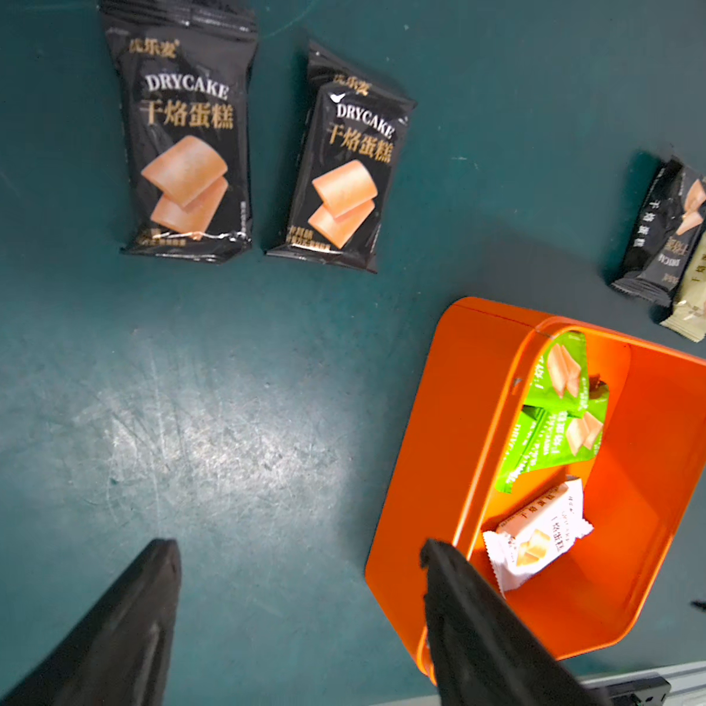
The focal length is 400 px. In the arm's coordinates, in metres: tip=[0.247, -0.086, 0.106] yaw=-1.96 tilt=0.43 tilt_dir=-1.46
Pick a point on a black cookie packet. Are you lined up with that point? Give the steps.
Black cookie packet: pixel (670, 219)
Spot straight below the gripper: (223, 407)
Error right in the image ≈ 0.272 m
Error up in the image ≈ 0.078 m
Image right, in the arm's axes = (cos(yaw), sin(yaw)) = (cos(-1.96), sin(-1.96)) = (-0.379, -0.925)
Image up, in the arm's axes = (-sin(yaw), cos(yaw)) = (0.925, -0.379)
Move = error right × image right + error up × image up = 0.272 × (-0.379, -0.925) + 0.078 × (0.925, -0.379) = (-0.031, -0.281) m
New position = tip + move = (0.247, -0.086) + (-0.031, -0.281) = (0.216, -0.367) m
Length of the move = √((-0.031)² + (-0.281)²) = 0.283 m
Lined up (within 0.02 m)? 0.283 ≥ 0.02, so no
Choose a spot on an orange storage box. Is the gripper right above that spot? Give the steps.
Orange storage box: pixel (580, 604)
Spot straight below the gripper: (223, 407)
Error right in the image ≈ 0.233 m
Error up in the image ≈ -0.165 m
Image right, in the arm's axes = (cos(yaw), sin(yaw)) = (cos(-1.96), sin(-1.96)) = (-0.379, -0.925)
Image up, in the arm's axes = (-sin(yaw), cos(yaw)) = (0.925, -0.379)
Move = error right × image right + error up × image up = 0.233 × (-0.379, -0.925) + (-0.165) × (0.925, -0.379) = (-0.241, -0.153) m
New position = tip + move = (0.247, -0.086) + (-0.241, -0.153) = (0.006, -0.239) m
Length of the move = √((-0.241)² + (-0.153)²) = 0.285 m
Lined up (within 0.02 m)? 0.285 ≥ 0.02, so no
